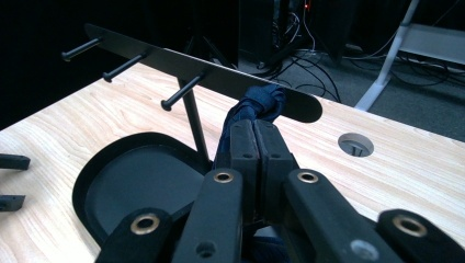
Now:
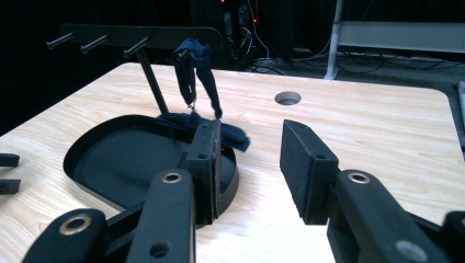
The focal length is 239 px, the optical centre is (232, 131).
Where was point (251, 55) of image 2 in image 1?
[295, 45]
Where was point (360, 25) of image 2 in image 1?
[433, 32]
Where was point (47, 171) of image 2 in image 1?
[57, 186]
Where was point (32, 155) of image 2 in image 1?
[45, 156]
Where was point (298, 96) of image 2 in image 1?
[370, 145]
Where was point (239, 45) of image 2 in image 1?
[284, 32]
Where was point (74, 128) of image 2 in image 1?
[94, 129]
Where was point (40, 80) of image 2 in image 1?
[72, 46]
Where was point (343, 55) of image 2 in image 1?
[400, 60]
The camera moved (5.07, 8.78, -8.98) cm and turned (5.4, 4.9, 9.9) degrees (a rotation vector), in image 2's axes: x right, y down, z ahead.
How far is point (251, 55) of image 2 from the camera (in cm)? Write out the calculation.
Same point in image 1: (295, 45)
Lens distortion: small
Corrected for the turn = (295, 45) rotated by (-5.4, -4.9, -9.9) degrees = (259, 63)
Parallax in x = 259 - 251 = 8 px, too small to triangulate
Depth ≈ 186.0 cm
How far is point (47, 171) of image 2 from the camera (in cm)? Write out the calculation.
Same point in image 1: (57, 186)
Lens distortion: small
Corrected for the turn = (57, 186) rotated by (-5.4, -4.9, -9.9) degrees = (32, 250)
Parallax in y = 250 - 171 = 79 px
Pixels from centre = 250 - 131 = 119 px
Depth = (focal length * move down - pixels from centre * move ahead) / parallax = (239 * 8.78 - 119 * (-8.98)) / 79 = (2098.42 - (-1068.62)) / 79 = 3167.04 / 79 = 40.1 cm
